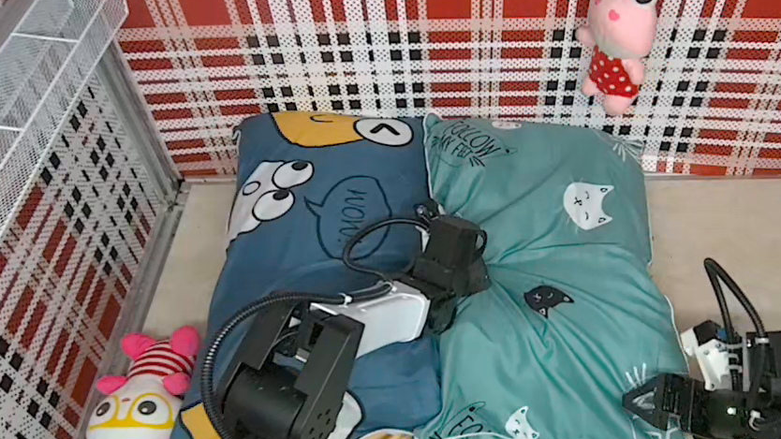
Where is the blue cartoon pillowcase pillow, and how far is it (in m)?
(320, 202), 0.997 m
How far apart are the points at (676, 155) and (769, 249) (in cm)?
24.5
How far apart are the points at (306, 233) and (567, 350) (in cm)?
39.5
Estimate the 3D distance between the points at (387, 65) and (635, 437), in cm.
68.1
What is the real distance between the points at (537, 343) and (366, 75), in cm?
53.3
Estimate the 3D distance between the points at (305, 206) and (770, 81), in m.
0.78
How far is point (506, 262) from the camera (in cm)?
104.5
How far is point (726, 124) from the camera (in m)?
1.21
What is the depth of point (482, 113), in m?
1.20
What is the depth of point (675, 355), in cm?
91.9
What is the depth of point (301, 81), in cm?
113.1
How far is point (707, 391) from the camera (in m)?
0.84
